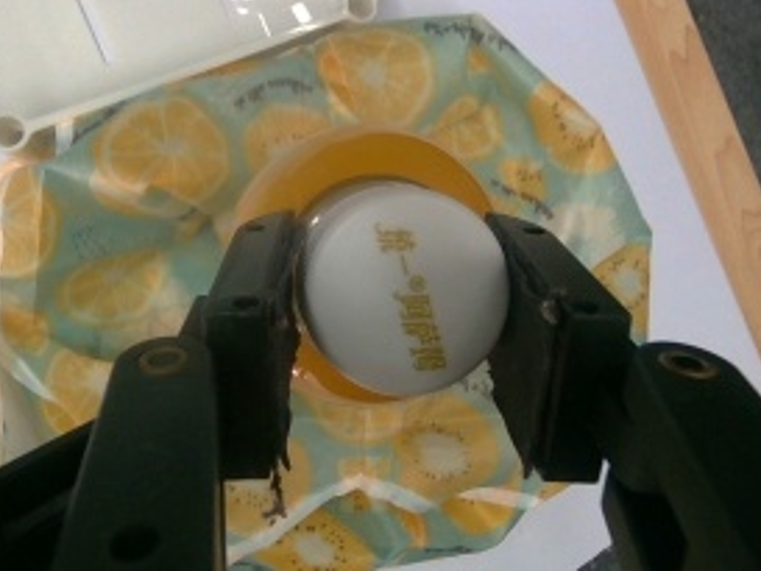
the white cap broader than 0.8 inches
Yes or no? Yes.
